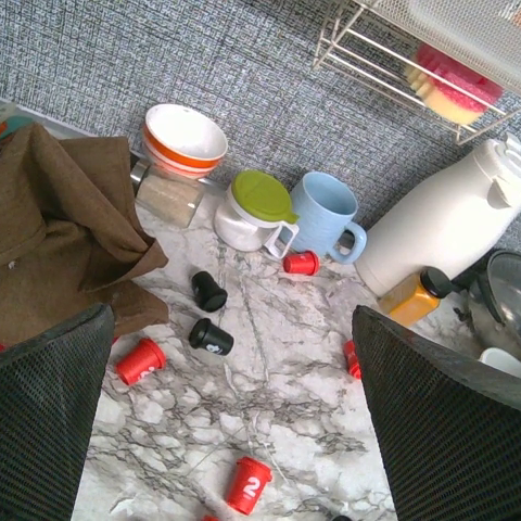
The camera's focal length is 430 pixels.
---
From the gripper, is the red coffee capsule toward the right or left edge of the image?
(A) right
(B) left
B
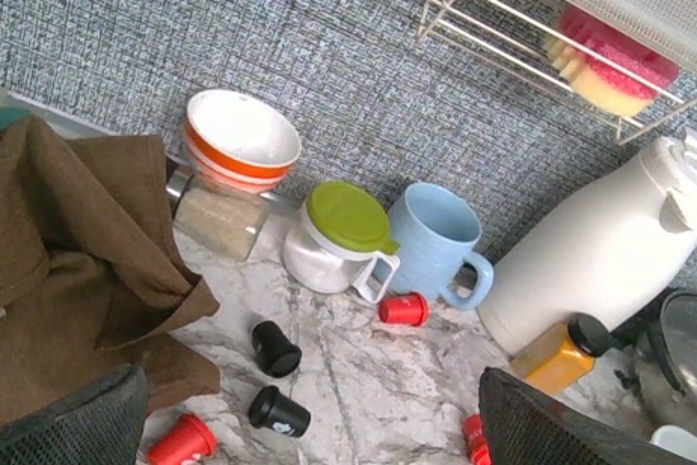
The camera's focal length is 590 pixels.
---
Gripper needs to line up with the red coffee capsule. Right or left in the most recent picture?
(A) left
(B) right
A
